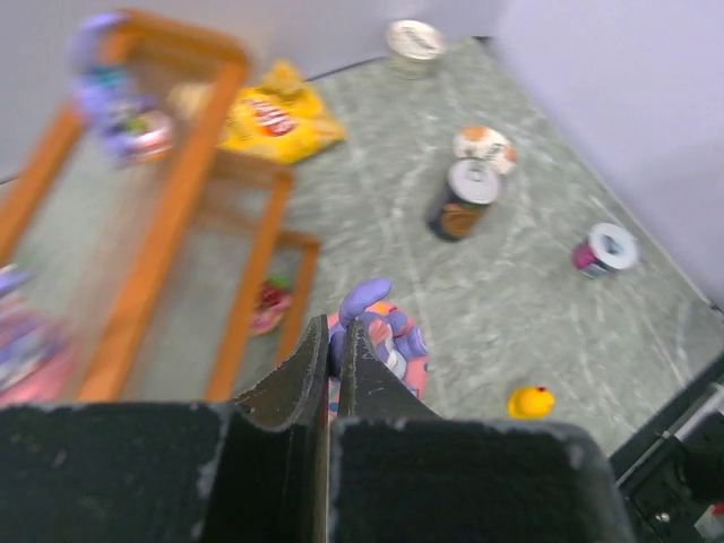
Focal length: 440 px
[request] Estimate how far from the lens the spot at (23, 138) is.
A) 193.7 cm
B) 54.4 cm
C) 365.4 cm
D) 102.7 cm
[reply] B) 54.4 cm
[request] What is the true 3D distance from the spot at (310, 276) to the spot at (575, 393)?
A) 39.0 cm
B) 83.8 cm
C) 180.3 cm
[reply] A) 39.0 cm
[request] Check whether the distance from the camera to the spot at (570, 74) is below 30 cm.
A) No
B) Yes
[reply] A) No
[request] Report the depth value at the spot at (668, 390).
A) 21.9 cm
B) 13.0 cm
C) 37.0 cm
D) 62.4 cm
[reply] D) 62.4 cm
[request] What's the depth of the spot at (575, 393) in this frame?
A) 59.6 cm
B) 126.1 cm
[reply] A) 59.6 cm
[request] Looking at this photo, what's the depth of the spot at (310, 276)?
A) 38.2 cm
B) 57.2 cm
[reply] B) 57.2 cm
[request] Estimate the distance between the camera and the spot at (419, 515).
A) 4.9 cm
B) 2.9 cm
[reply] B) 2.9 cm
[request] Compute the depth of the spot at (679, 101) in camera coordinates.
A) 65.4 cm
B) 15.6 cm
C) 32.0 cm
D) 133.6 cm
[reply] A) 65.4 cm
